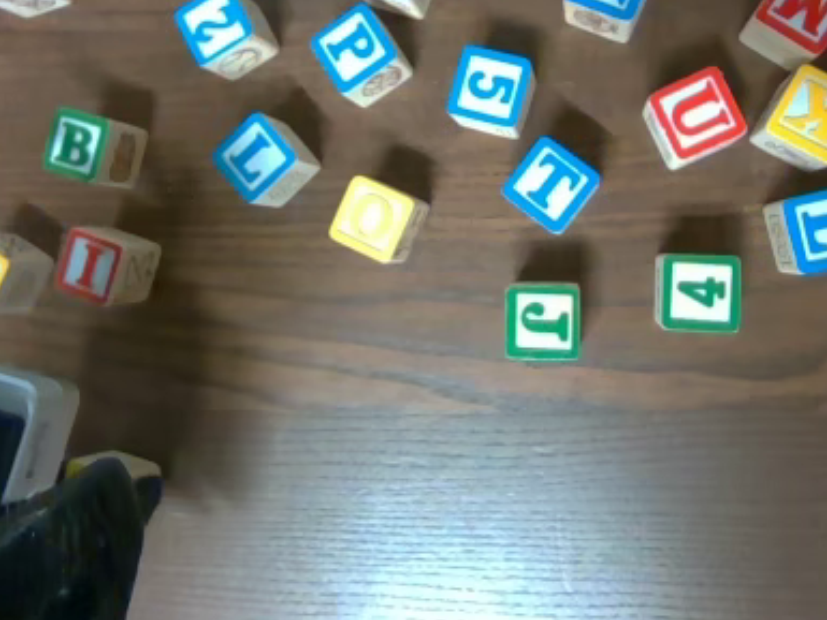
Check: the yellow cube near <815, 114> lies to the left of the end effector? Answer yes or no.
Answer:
No.
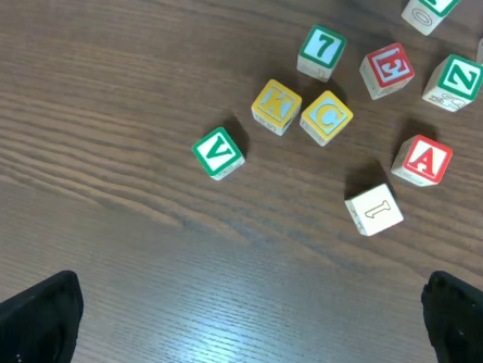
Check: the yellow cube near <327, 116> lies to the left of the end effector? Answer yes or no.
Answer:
No.
